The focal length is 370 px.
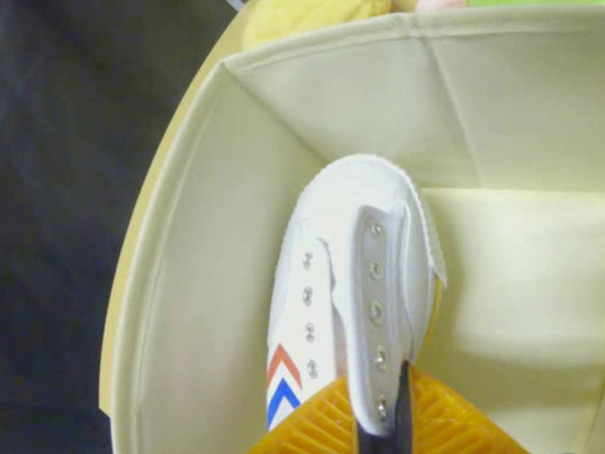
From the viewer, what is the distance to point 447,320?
0.220 m

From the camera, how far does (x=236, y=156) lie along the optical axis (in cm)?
18.1

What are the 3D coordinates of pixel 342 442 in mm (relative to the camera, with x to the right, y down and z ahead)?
(7, 69, 88)

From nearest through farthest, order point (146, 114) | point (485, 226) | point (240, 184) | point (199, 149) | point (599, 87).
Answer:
point (599, 87) < point (199, 149) < point (240, 184) < point (485, 226) < point (146, 114)

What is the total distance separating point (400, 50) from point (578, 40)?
7.0cm

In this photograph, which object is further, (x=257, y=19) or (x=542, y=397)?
(x=257, y=19)

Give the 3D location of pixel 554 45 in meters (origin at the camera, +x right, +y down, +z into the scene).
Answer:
(0.083, -0.075, 0.094)

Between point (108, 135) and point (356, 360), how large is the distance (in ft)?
2.028

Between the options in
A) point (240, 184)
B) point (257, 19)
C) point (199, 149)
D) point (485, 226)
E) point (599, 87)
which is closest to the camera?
point (599, 87)

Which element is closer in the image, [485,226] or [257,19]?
[485,226]

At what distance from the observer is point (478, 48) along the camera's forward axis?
4.40 inches

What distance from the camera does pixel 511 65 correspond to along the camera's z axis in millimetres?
113

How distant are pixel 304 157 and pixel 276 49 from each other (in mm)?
88

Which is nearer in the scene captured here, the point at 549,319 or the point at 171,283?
the point at 171,283

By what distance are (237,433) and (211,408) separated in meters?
0.029

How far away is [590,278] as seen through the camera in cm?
17.4

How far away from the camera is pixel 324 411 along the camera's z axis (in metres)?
0.104

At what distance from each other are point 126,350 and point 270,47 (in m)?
0.161

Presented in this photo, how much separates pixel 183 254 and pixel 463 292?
0.558 ft

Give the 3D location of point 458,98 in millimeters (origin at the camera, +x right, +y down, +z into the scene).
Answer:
(66, -67, 146)

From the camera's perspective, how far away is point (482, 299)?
0.211 metres

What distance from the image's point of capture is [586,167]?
0.161 meters

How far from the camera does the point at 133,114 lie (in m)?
0.591
